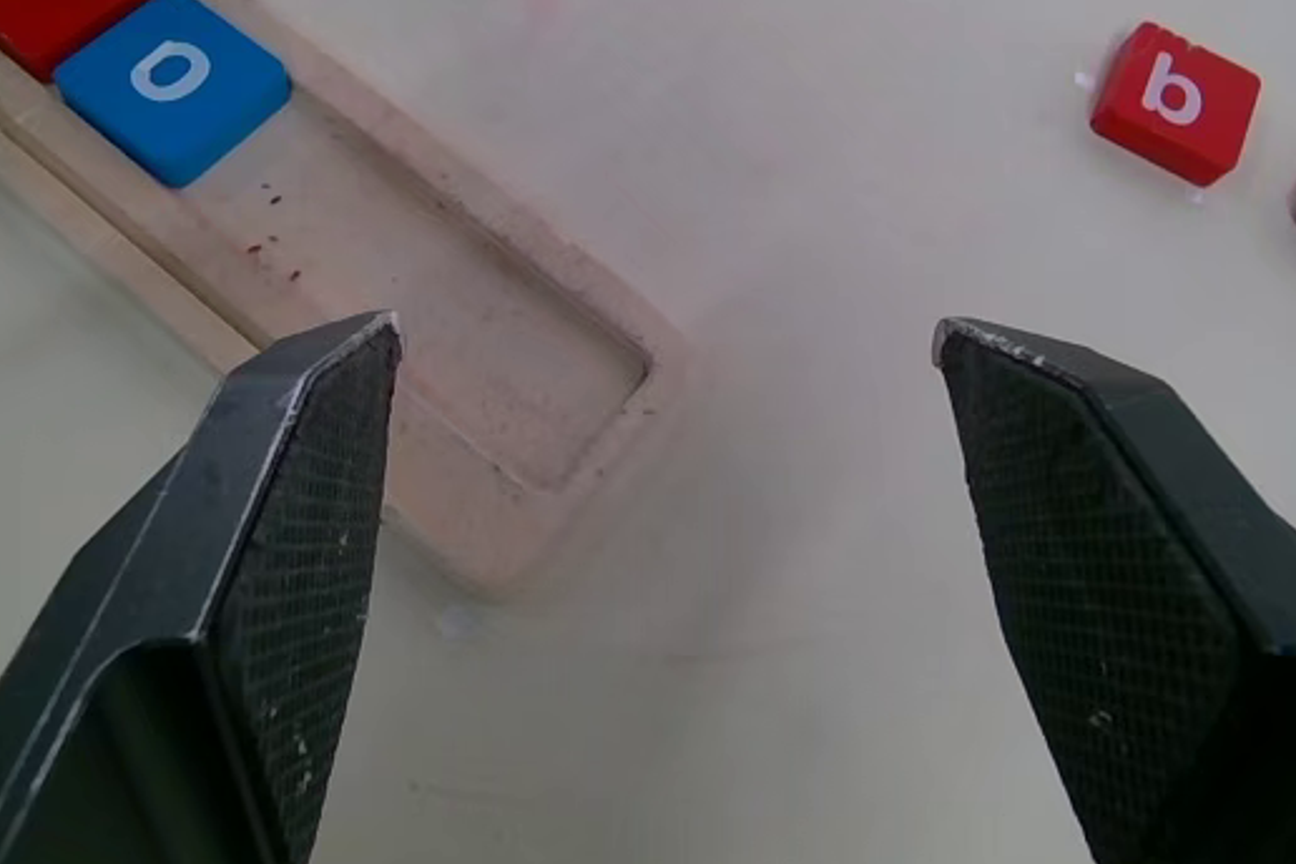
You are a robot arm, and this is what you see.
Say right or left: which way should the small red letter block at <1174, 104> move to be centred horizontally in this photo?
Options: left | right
left
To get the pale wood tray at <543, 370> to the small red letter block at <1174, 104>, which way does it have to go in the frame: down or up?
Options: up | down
up
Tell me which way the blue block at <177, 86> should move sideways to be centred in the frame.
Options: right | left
right
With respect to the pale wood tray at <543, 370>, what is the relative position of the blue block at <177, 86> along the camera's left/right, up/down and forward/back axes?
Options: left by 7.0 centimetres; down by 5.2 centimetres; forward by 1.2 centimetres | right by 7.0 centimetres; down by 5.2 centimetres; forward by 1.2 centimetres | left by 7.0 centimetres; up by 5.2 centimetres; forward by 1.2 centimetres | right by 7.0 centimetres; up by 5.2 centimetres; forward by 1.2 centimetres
left by 7.0 centimetres; up by 5.2 centimetres; forward by 1.2 centimetres
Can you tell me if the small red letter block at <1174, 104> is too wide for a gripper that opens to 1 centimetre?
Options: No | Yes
Yes
